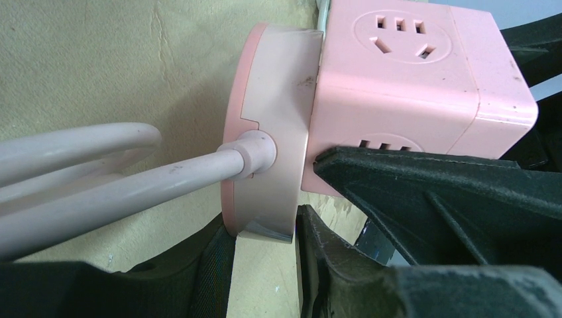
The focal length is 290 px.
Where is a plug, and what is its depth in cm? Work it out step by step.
Pixel: (422, 89)
Edge pixels: (315, 92), (536, 116)
Apparent span = sqrt((536 - 315)^2 + (116 - 92)^2) = 222 px
Physical span ≈ 5.9 cm
Distance from the camera = focal length * physical span / apparent span = 290 * 5.9 / 222 = 7.7 cm
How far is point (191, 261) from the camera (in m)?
0.077
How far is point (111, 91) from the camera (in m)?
0.137
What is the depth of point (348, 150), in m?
0.091
